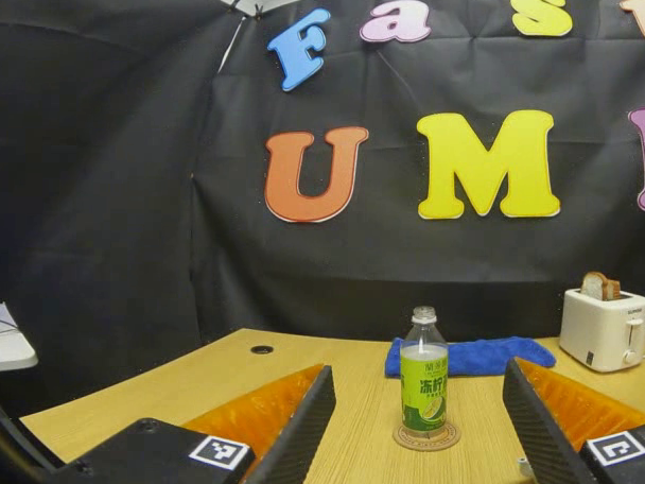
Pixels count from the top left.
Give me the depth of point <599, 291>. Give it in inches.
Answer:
18.4
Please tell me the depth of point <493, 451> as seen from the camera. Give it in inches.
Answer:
11.6
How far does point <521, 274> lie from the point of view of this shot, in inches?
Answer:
24.8
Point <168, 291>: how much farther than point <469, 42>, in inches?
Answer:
7.3
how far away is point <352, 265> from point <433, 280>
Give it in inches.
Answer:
7.4
